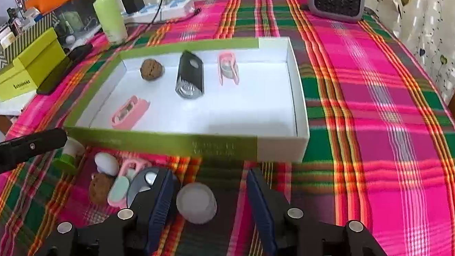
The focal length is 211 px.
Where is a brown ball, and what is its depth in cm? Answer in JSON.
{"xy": [100, 189], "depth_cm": 15.3}
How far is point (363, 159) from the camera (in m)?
0.144
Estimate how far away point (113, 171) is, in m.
0.172
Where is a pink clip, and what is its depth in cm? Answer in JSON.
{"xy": [132, 167], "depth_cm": 16.5}
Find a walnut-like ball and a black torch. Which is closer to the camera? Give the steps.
Walnut-like ball: pixel (152, 69), depth ≈ 25.9 cm
Black torch: pixel (190, 75), depth ≈ 22.6 cm
Comparison: 22.6 < 25.9
Answer: black torch
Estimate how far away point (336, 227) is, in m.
0.066
